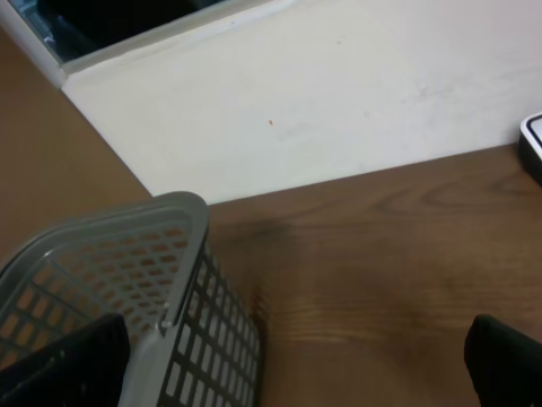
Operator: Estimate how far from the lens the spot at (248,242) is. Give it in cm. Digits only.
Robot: 73
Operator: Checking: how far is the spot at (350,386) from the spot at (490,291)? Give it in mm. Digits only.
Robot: 233
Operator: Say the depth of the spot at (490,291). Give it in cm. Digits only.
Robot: 49
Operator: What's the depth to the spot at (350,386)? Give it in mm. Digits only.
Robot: 477
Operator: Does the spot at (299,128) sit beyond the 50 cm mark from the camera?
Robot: yes
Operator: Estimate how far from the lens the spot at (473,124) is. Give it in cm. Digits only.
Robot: 64
